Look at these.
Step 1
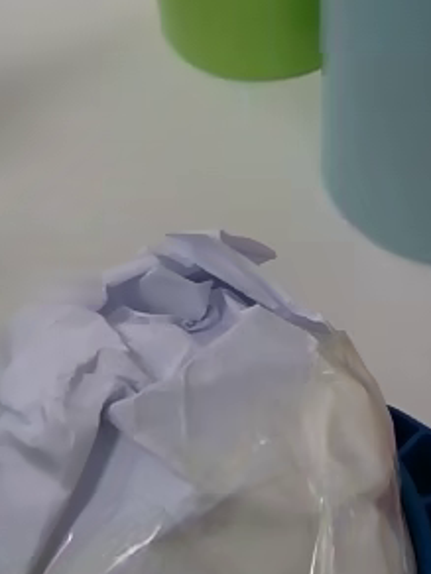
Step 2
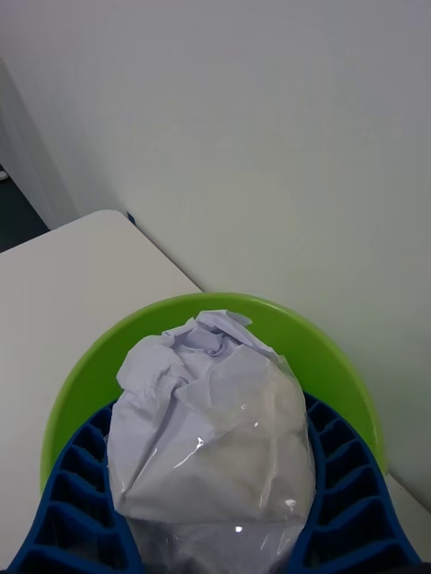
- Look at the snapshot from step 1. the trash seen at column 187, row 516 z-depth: 87 millimeters
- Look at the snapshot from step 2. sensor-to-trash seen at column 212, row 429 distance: 83 millimeters
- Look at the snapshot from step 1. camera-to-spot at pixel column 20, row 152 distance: 494 millimeters
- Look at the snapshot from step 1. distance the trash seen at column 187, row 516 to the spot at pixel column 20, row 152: 440 millimeters
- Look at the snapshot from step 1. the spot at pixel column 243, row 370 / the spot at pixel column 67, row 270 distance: 361 millimeters
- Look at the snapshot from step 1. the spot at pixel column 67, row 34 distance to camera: 545 millimeters
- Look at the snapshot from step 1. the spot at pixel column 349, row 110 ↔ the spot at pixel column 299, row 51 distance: 127 millimeters
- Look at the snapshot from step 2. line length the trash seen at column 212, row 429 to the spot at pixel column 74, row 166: 861 millimeters
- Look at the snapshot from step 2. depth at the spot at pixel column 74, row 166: 816 millimeters
